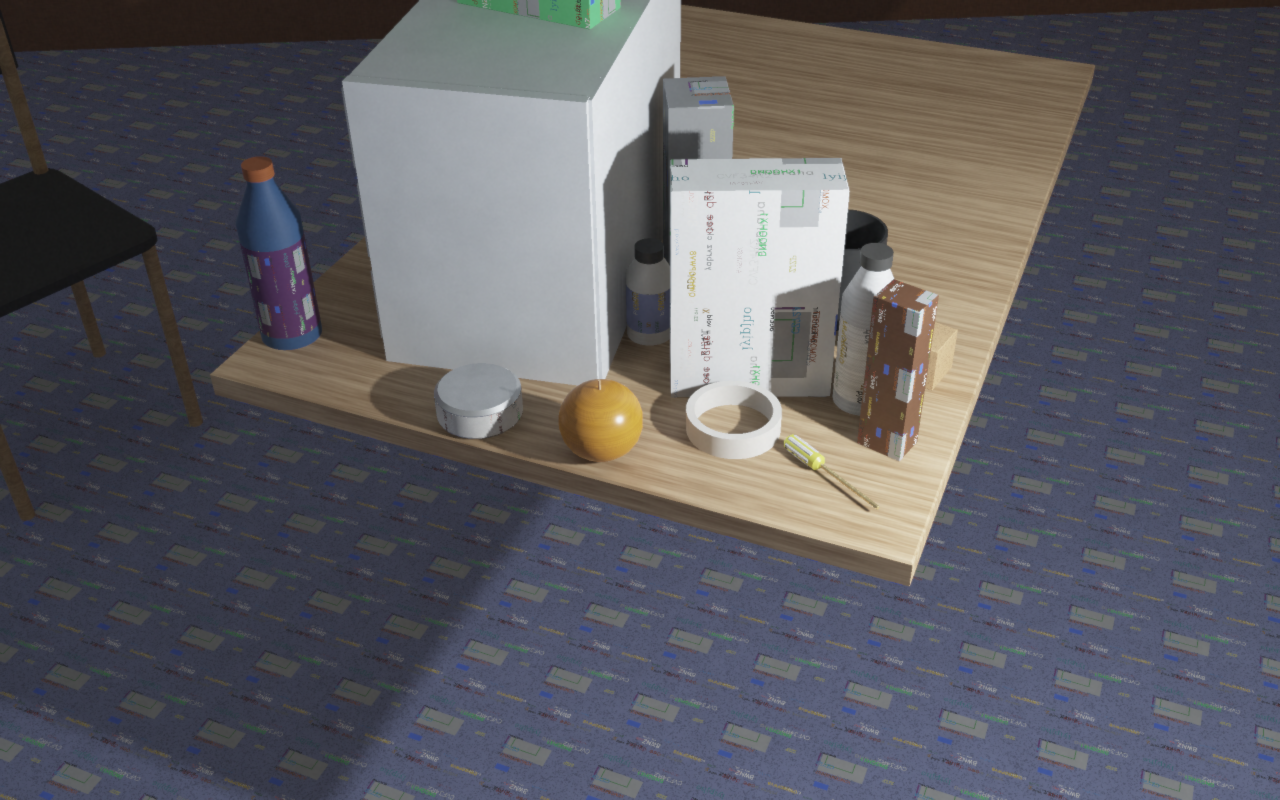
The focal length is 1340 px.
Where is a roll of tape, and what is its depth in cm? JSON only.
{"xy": [733, 441], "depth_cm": 125.2}
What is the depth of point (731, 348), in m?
1.304
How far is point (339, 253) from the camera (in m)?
3.341
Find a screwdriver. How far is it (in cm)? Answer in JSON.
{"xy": [818, 462], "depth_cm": 124.1}
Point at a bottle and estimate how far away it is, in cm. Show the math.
Pixel: (276, 260)
Endpoints: (254, 157), (296, 348)
Apparent span = √((296 - 254)² + (348 - 157)²) = 196 px
Actual span ≈ 20.8 cm
Depth = focal length · actual span / apparent span = 1340 · 20.8 / 196 = 142.2 cm
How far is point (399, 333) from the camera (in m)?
1.371
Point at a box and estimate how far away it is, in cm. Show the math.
Pixel: (755, 272)
Endpoints: (759, 159), (759, 385)
Apparent span = 385 - 159 = 226 px
Actual span ≈ 22.7 cm
Depth = focal length · actual span / apparent span = 1340 · 22.7 / 226 = 134.6 cm
